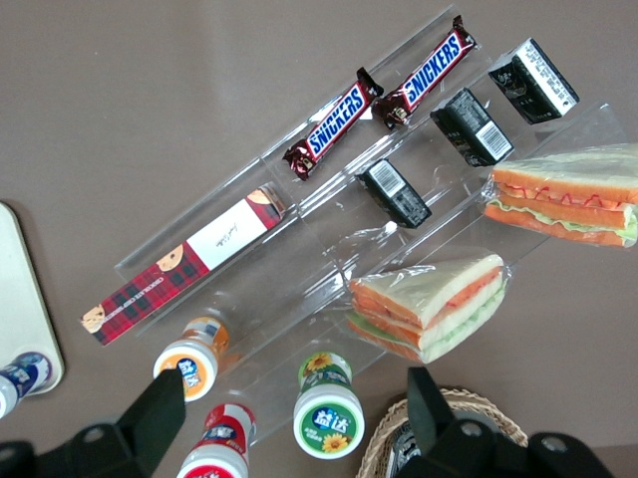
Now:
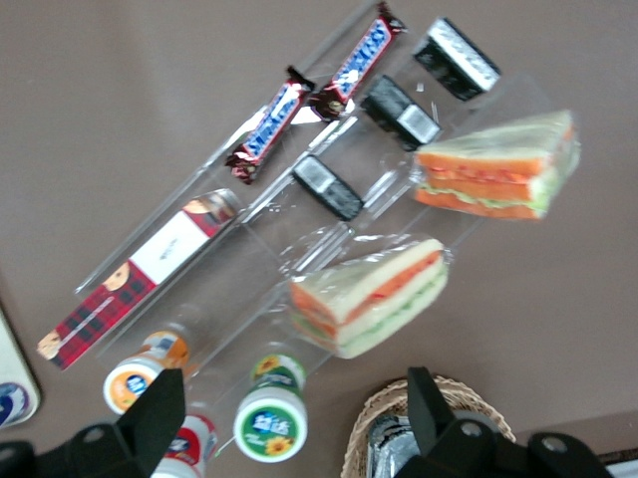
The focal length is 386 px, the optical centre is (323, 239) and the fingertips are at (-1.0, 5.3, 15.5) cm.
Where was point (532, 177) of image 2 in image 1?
[625, 205]
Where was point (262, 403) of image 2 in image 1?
[325, 399]
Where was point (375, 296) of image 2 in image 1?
[448, 304]
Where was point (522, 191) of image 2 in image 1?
[612, 218]
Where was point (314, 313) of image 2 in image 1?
[384, 315]
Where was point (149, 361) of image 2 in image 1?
[200, 346]
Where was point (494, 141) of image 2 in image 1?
[581, 166]
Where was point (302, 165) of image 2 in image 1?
[374, 168]
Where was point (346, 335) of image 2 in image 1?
[426, 340]
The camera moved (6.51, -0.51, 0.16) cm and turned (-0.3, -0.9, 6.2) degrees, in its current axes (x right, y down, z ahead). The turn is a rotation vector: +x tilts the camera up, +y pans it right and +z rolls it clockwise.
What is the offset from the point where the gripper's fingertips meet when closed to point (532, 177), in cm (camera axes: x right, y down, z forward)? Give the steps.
Same point in image 1: (625, 205)
Lens distortion: small
Corrected for the turn = (625, 205) rotated by (0.3, 0.9, -6.2) degrees = (629, 169)
Parallax in x = 629 - 532 = 97 px
Pixels from centre = 629 - 323 = 306 px
Depth = (focal length * move right - pixels from centre * move ahead) / parallax = (386 * 6.51 - 306 * 0.16) / 97 = (2512.86 - 48.96) / 97 = 2463.9 / 97 = 25.4 cm
Right of the camera = (x - centre x) * depth / focal length = (532 - 323) * 25.4 / 386 = 13.8 cm
Down from the camera = (y - centre y) * depth / focal length = (177 - 239) * 25.4 / 386 = -4.1 cm
From the fingertips = (right, down, depth) - fingertips = (13.8, -4.1, 25.4) - (-1.0, 5.3, 15.5) = (14.8, -9.4, 9.9) cm
Would the fingertips close on that exact spot? no
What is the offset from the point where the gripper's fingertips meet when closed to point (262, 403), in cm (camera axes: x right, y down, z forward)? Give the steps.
Same point in image 1: (325, 399)
Lens distortion: small
Corrected for the turn = (325, 399) rotated by (0.3, 0.9, -6.2) degrees = (348, 395)
Parallax in x = 348 - 262 = 86 px
Pixels from centre = 348 - 323 = 25 px
Depth = (focal length * move right - pixels from centre * move ahead) / parallax = (386 * 6.51 - 25 * 0.16) / 86 = (2512.86 - 4) / 86 = 2508.86 / 86 = 29.2 cm
Right of the camera ≈ -4.6 cm
Down from the camera ≈ 12.6 cm
From the fingertips = (right, down, depth) - fingertips = (-4.6, 12.6, 29.2) - (-1.0, 5.3, 15.5) = (-3.6, 7.3, 13.7) cm
Would the fingertips close on that exact spot? no
